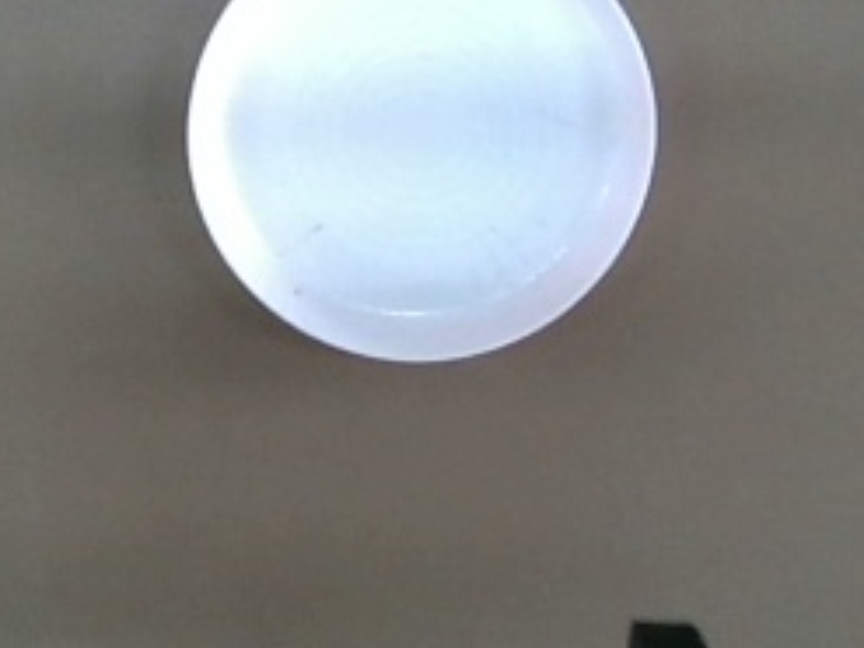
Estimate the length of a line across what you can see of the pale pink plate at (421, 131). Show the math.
Real size ≈ 18.5 cm
Edge pixels: (187, 133), (655, 133)
Size in pixels = 655 − 187 = 468 px
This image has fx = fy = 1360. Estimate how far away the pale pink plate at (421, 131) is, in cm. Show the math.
Depth = focal length × real size / size in pixels = 1360 × 18.5 / 468 = 53.8 cm
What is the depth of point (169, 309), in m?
0.566
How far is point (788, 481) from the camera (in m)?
0.583
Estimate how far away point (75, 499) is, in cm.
58.3
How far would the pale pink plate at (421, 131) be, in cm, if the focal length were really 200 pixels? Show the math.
Depth = focal length × real size / size in pixels = 200 × 18.5 / 468 = 7.9 cm
